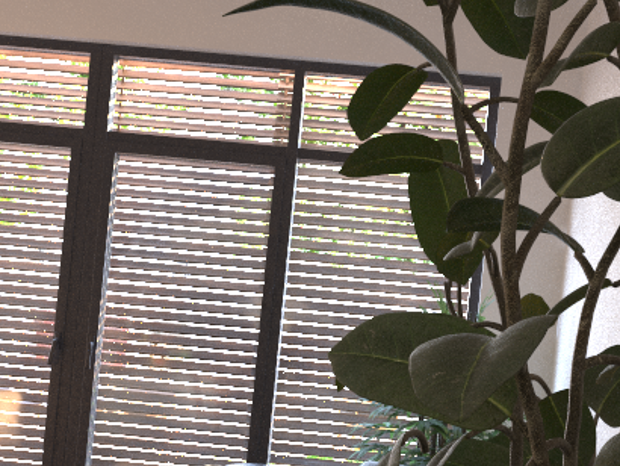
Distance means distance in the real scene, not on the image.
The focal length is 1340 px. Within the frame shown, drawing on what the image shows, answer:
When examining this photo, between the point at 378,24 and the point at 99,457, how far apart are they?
22.9 ft

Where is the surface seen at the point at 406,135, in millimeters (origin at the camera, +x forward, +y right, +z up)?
(1782, 127, 126)

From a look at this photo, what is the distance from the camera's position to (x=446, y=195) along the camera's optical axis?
2.19m

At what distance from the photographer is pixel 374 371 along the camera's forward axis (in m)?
1.12

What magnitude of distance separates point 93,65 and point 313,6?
7.00 m

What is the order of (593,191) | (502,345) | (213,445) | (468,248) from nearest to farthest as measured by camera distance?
(502,345)
(593,191)
(468,248)
(213,445)

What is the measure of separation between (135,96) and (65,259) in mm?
1025

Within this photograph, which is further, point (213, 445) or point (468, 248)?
point (213, 445)

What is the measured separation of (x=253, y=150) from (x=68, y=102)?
1.13 metres

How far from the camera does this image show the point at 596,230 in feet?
19.2

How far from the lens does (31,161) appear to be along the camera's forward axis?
7.93m

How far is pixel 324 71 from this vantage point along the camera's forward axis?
7.73 metres

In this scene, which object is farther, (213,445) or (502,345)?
(213,445)

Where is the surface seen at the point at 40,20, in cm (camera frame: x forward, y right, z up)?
(782, -152, 119)

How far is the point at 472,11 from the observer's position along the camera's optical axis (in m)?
2.07

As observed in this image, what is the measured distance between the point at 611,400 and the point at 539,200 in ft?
18.1

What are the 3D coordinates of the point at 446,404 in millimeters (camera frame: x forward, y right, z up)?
(887, 92, -115)

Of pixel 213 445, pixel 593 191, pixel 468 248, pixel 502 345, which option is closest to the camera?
pixel 502 345

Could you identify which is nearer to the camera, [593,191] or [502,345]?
[502,345]

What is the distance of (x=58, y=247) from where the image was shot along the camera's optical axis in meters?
7.86

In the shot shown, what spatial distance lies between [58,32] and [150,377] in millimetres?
2017

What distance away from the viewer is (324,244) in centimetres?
771

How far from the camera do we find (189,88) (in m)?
7.88
